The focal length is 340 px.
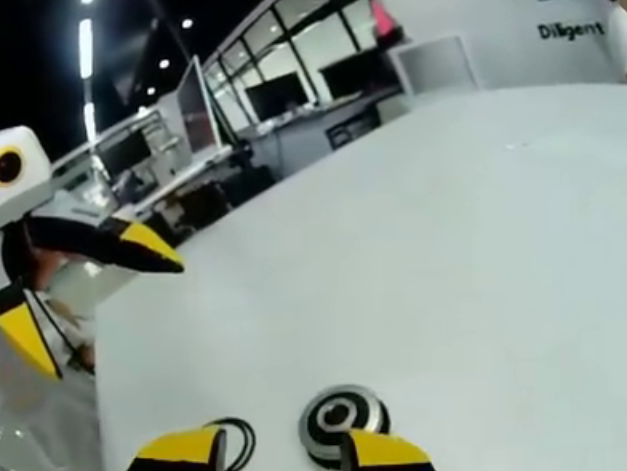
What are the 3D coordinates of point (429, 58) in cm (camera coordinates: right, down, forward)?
(59.5, -89.2, 146.8)

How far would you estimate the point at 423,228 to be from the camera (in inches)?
12.44

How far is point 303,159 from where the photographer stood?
2.22 metres

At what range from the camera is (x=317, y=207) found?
488 mm

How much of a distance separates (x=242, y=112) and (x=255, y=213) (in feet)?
13.03

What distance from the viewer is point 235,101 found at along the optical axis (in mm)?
4156

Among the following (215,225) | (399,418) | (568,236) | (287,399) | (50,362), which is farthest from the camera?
(215,225)

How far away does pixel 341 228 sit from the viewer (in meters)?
0.39

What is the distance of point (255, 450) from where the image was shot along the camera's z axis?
6.29 inches

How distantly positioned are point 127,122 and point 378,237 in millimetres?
4666

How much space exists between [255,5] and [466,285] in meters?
3.97

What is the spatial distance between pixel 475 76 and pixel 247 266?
5.278 ft

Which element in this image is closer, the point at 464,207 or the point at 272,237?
the point at 464,207

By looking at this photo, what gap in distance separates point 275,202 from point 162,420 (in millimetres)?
441

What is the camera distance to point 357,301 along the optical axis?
0.25 m

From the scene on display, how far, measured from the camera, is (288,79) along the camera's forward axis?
8.143 ft

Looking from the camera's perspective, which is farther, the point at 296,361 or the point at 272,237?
the point at 272,237

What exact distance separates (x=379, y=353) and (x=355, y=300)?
63 millimetres

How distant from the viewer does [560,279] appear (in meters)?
0.18

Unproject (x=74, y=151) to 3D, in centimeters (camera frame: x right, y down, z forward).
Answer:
(-307.3, -117.9, 352.5)

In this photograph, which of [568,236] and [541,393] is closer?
[541,393]

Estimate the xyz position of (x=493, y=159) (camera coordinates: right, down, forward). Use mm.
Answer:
(242, -105, 402)

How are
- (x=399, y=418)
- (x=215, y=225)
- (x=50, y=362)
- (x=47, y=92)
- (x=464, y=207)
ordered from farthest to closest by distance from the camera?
1. (x=47, y=92)
2. (x=215, y=225)
3. (x=464, y=207)
4. (x=399, y=418)
5. (x=50, y=362)
